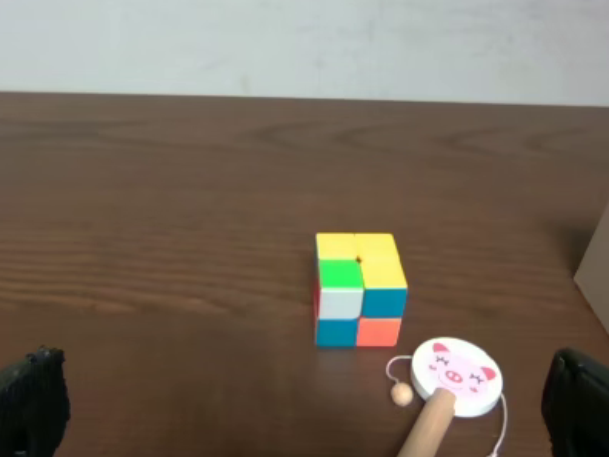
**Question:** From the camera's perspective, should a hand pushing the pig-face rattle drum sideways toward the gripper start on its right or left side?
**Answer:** right

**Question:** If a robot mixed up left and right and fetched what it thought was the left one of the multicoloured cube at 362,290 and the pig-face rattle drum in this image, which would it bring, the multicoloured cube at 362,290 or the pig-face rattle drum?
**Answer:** the pig-face rattle drum

